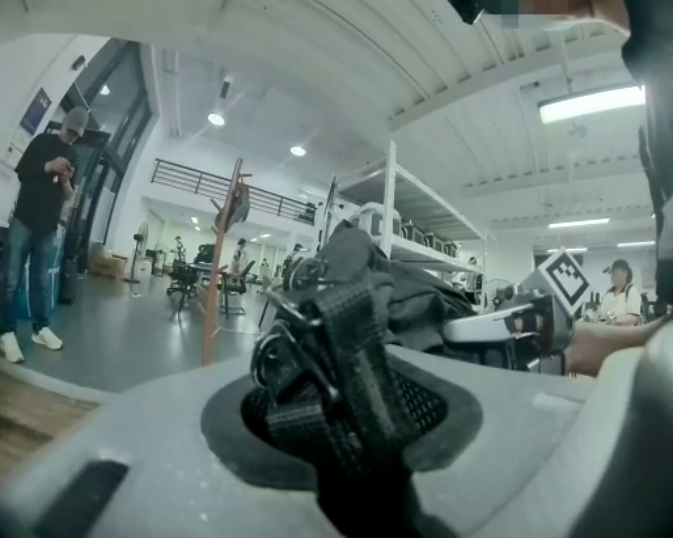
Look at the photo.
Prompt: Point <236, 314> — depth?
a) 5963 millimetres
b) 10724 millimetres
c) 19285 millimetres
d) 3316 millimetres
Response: d) 3316 millimetres

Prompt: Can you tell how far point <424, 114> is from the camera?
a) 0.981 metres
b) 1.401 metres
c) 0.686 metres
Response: b) 1.401 metres

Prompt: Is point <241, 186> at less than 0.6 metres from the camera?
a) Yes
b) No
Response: b) No

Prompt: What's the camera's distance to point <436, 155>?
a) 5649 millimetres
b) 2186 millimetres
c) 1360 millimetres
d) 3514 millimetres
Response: b) 2186 millimetres

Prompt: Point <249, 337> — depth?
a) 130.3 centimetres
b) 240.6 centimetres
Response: b) 240.6 centimetres

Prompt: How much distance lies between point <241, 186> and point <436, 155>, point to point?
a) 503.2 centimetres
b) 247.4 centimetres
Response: b) 247.4 centimetres

